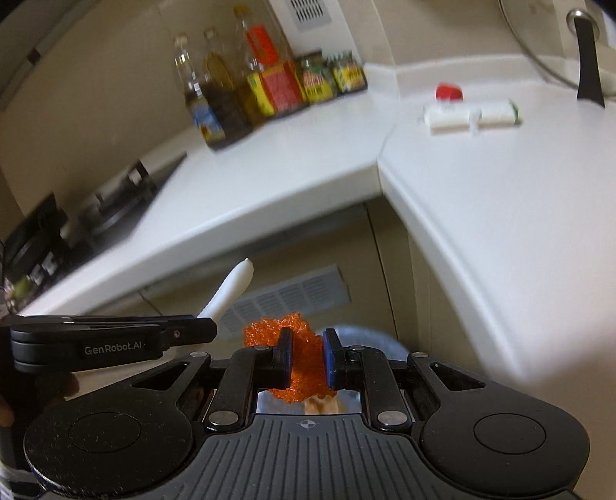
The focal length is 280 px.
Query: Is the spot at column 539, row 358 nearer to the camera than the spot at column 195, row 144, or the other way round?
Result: The spot at column 539, row 358
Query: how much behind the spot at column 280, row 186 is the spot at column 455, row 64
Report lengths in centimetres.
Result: Around 4.9 cm
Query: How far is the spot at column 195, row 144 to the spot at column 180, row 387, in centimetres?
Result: Around 81.0 cm
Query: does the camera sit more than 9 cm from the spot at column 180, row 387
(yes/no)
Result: No
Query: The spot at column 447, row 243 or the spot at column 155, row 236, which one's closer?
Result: The spot at column 447, row 243
